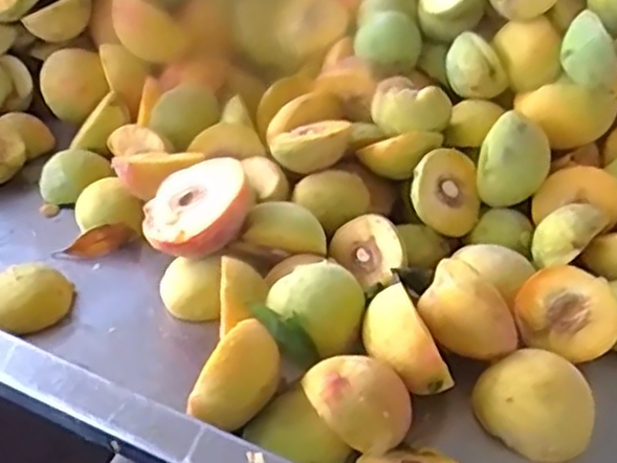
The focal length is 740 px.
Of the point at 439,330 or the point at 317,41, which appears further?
the point at 317,41

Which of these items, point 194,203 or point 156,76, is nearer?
point 194,203

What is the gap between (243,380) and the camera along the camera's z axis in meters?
0.383

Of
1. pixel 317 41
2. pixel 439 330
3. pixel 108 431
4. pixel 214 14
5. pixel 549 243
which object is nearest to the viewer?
pixel 108 431

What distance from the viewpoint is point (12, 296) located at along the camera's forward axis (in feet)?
1.592

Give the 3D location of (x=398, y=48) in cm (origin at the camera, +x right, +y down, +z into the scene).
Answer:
(7.0, -14.2, 58.0)

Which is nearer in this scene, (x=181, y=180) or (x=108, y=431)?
(x=108, y=431)

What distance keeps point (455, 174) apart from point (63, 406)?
0.306 meters

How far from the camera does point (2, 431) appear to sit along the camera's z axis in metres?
0.693

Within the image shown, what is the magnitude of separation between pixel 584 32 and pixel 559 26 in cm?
3.4

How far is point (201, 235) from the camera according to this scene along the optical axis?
454 millimetres

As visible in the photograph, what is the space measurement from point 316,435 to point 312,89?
0.287 meters

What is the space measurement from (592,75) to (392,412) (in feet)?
0.939

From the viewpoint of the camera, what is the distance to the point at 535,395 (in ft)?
1.329

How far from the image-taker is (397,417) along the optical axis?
38.5 centimetres

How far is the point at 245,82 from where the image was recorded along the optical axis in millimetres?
631

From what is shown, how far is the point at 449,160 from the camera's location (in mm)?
528

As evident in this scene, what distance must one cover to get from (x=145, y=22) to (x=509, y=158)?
0.332 m

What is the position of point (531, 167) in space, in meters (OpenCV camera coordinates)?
(0.156, -0.045, 0.522)

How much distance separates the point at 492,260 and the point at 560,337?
0.068 metres

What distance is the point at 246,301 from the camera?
0.426 m

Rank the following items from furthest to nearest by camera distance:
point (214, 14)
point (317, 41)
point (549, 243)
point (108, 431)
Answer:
point (214, 14) → point (317, 41) → point (549, 243) → point (108, 431)

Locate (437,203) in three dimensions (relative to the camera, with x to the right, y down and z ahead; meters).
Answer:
(0.090, -0.019, 0.522)
